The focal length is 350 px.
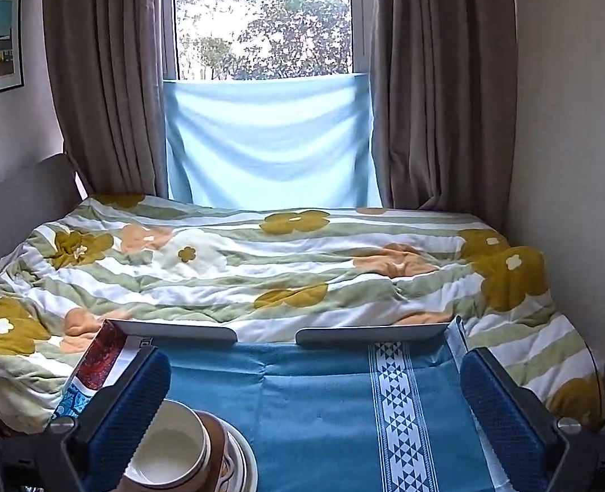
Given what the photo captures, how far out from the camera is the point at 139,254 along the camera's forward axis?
1.20 m

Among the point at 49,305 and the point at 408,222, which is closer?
the point at 49,305

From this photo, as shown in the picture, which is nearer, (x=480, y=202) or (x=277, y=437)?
(x=277, y=437)

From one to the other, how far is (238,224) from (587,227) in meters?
1.33

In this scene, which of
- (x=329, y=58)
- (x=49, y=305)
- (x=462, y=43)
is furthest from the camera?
(x=329, y=58)

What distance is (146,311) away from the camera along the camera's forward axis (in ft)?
3.18

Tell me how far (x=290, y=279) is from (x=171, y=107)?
1148 millimetres

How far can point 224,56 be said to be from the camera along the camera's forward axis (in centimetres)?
154.7

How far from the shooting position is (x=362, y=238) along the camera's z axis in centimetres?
122.4

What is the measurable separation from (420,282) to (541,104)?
39.68 inches

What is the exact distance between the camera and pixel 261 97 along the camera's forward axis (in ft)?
5.19

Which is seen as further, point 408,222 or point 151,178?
point 151,178

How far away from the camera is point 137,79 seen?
55.11 inches

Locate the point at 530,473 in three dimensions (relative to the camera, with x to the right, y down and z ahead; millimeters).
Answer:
(63, 63, 64)

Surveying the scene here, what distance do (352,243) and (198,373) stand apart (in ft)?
2.59

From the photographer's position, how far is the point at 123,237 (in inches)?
50.23

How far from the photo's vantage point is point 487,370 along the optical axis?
101 millimetres

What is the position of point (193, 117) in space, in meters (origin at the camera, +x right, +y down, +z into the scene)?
(-0.550, -0.645, 1.604)

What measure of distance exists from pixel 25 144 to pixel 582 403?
2333mm

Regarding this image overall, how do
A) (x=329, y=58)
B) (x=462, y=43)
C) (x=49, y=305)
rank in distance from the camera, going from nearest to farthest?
(x=49, y=305)
(x=462, y=43)
(x=329, y=58)

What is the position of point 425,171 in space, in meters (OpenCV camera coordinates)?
(0.571, -0.348, 1.522)

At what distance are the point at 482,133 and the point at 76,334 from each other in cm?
183.1

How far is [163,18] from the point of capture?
1406 millimetres
